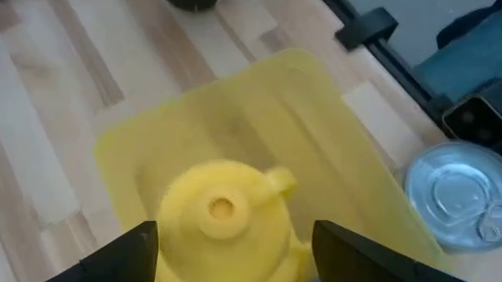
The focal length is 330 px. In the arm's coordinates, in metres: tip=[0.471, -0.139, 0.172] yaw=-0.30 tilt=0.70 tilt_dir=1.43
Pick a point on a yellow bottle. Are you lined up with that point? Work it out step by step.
Yellow bottle: pixel (224, 236)
Spot straight below the gripper: (241, 235)
Error right in the image: about -0.005 m
Error up in the image: about -0.001 m
Image right, in the arm's axes = (cos(yaw), sin(yaw)) = (cos(-0.30), sin(-0.30)) = (0.955, -0.296)
Image up, in the arm's axes = (-sin(yaw), cos(yaw)) = (0.296, 0.955)
Move = error right * image right + error up * image up = -0.005 * (0.955, -0.296) + (-0.001) * (0.296, 0.955) = (-0.005, 0.001) m
New position = tip + move = (0.471, -0.139) + (-0.005, 0.001) = (0.466, -0.138) m
Length of the move = sqrt((-0.005)^2 + 0.001^2) = 0.005 m
Lined up (within 0.02 m)? 0.005 < 0.02, so yes
